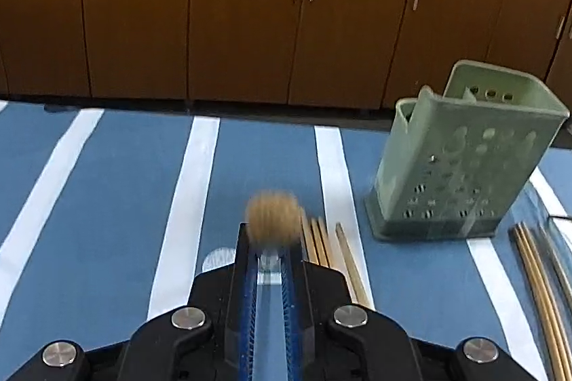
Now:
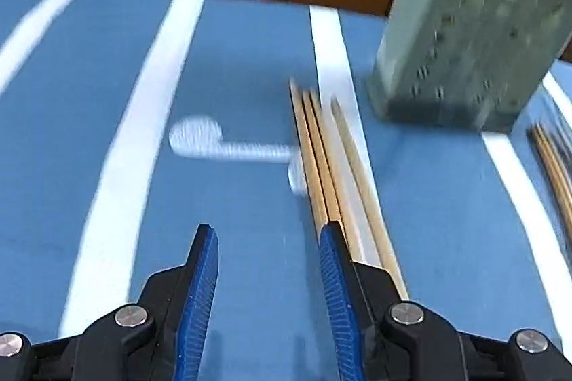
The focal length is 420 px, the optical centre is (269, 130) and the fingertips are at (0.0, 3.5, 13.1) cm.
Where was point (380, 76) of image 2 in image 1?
[378, 200]
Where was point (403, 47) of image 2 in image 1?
[396, 183]
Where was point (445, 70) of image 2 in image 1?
[433, 197]
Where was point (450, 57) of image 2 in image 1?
[436, 187]
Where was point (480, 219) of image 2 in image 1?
[462, 322]
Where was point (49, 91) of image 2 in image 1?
[91, 219]
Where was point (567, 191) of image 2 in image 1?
[542, 282]
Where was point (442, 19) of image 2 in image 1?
[429, 161]
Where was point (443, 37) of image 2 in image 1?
[430, 173]
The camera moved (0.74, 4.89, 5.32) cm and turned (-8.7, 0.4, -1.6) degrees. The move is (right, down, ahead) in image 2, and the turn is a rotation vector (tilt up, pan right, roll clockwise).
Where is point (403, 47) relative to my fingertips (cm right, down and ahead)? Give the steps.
Match in image 1: (396, 183)
Lens distortion: too large to triangulate
Depth ≈ 26.0 cm
Right of the camera ≈ 8.7 cm
Down from the camera ≈ -5.4 cm
From the fingertips = (right, down, depth) − fingertips = (8.7, -5.4, 26.0) − (0.0, 3.5, 13.1) = (8.7, -8.9, 12.9) cm
Between the fingers? no
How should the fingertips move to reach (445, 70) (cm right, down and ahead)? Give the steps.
Match in image 1: (433, 197)
Lens distortion: too large to triangulate
Depth ≈ 26.3 cm
Right of the camera ≈ 11.8 cm
Down from the camera ≈ -4.1 cm
From the fingertips = (right, down, depth) − fingertips = (11.8, -4.1, 26.3) − (0.0, 3.5, 13.1) = (11.8, -7.6, 13.2) cm
Between the fingers? no
